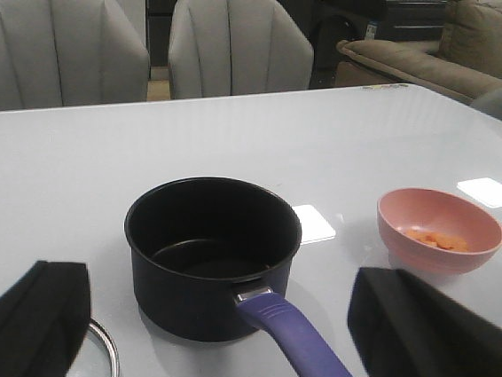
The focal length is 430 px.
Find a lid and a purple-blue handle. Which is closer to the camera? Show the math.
Lid: at (99, 373), depth: about 37.3 cm
Purple-blue handle: at (307, 356), depth: about 28.2 cm
Compare the depths: 28.2 < 37.3
Closer: purple-blue handle
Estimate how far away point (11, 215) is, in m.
0.557
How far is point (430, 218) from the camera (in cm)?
54.9
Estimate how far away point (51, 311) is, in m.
0.085
